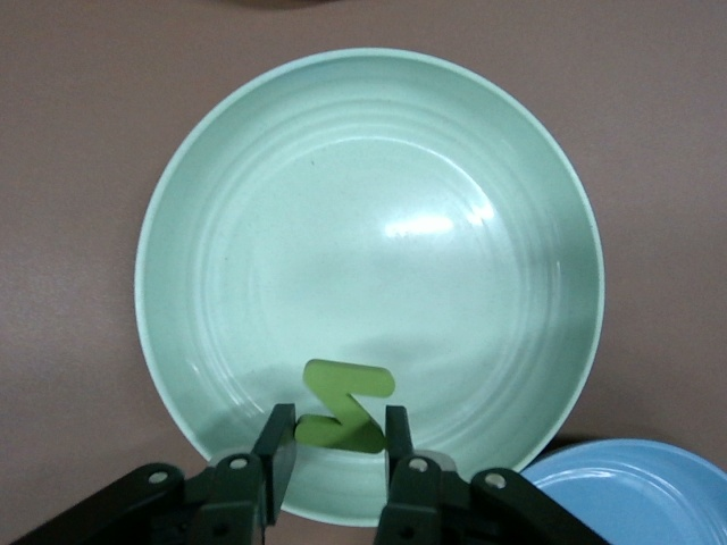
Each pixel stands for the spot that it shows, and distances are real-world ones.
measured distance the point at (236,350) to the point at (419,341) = 8.3 centimetres
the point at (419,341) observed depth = 20.6 centimetres
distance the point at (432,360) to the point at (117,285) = 14.4 centimetres
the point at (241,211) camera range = 19.3 centimetres
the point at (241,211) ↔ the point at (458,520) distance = 14.5 centimetres
